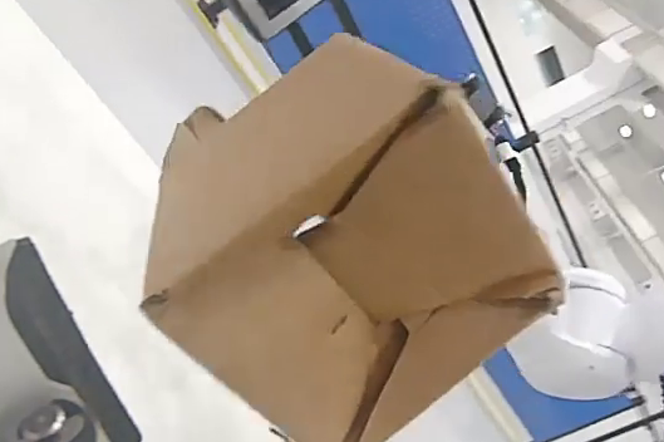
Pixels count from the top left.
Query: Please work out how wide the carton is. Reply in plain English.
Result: The carton is roughly 0.086 m across.
